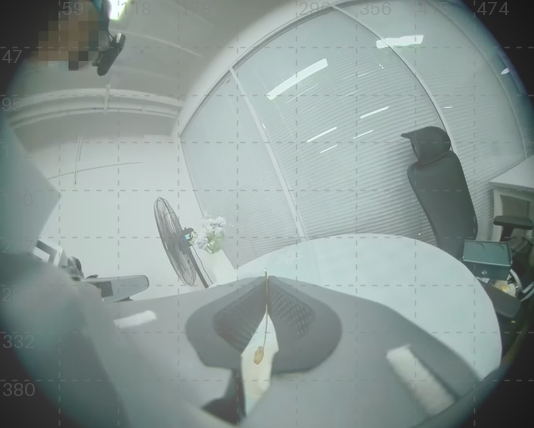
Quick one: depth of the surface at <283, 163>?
About 79.6 cm from the camera.
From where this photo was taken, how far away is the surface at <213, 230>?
Around 37.7 cm.
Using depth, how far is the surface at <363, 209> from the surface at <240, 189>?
Best guess: 90.5 cm.
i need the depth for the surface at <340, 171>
The camera is 63.4 cm from the surface at <340, 171>.
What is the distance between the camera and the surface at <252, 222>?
About 105.8 cm.
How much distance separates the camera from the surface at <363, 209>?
About 61.4 cm from the camera.
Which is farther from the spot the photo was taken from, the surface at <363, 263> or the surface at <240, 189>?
The surface at <240, 189>, it's more distant.
